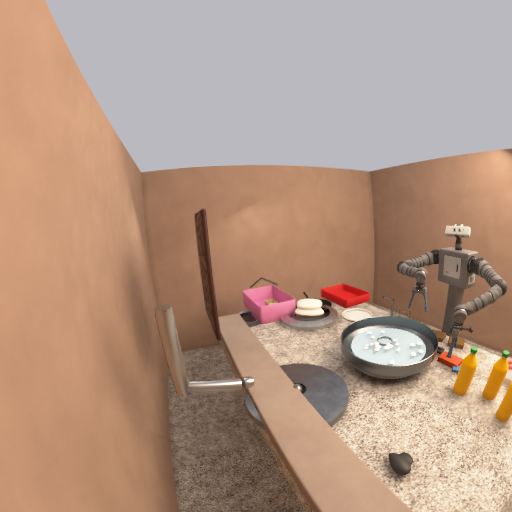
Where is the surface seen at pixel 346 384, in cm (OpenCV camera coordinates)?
(49.5, 70.2, 110.1)

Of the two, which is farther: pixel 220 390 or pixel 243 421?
pixel 243 421

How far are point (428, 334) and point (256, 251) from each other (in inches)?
86.87

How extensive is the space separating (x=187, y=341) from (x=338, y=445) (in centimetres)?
255.5

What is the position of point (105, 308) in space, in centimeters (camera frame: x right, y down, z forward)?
(-68.6, 23.9, 91.3)

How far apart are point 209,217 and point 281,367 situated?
1992 mm

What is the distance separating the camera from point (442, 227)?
2391 mm

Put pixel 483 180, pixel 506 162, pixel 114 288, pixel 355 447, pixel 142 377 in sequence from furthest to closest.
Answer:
pixel 483 180
pixel 506 162
pixel 142 377
pixel 114 288
pixel 355 447

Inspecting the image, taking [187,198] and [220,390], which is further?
[187,198]

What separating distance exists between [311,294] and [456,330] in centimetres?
245.4

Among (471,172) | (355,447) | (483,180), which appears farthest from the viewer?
(471,172)

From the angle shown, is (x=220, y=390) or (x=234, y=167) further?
(x=234, y=167)

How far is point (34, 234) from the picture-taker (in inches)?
16.36

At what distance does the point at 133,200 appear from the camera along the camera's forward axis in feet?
6.277

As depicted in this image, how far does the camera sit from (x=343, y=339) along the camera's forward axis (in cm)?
143.3

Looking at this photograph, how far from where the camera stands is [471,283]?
1269 mm

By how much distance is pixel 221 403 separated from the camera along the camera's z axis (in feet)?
6.167

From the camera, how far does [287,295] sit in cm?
225.0

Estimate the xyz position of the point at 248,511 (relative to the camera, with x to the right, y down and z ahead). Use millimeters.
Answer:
(-44, 1504, 809)

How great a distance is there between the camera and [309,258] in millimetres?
3291

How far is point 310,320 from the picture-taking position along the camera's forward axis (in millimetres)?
1978

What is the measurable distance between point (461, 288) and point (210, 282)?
1.864 meters

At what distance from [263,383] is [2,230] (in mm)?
1222
